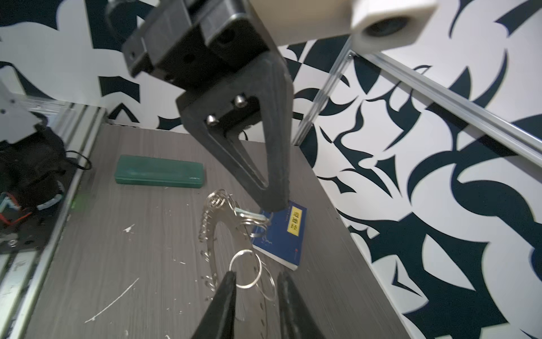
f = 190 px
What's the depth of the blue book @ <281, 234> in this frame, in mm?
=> Its depth is about 494 millimeters.
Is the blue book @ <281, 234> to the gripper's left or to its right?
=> Right.
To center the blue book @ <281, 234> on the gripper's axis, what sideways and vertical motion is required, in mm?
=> The gripper should go 64 millimeters right and 273 millimeters down.
